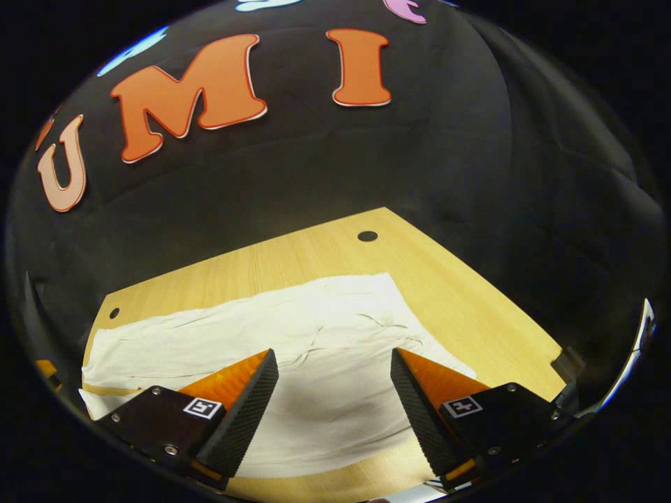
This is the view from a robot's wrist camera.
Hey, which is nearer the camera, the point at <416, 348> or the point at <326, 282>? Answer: the point at <416, 348>
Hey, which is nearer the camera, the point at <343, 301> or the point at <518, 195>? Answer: the point at <343, 301>
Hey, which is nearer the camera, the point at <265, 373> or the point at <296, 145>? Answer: the point at <265, 373>
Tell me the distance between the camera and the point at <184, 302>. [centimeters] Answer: approximately 45 centimeters
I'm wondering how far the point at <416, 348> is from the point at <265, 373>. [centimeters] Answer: approximately 27 centimeters
